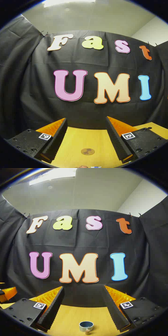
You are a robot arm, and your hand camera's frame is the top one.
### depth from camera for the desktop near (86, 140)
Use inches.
Around 16.4 inches.

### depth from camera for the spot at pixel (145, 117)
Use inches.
Around 20.7 inches.

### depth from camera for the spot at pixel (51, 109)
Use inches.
Around 24.5 inches.

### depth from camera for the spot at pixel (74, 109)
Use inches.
Around 24.1 inches.

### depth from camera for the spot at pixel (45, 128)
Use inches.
Around 3.4 inches.

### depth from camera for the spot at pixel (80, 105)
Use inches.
Around 24.1 inches.

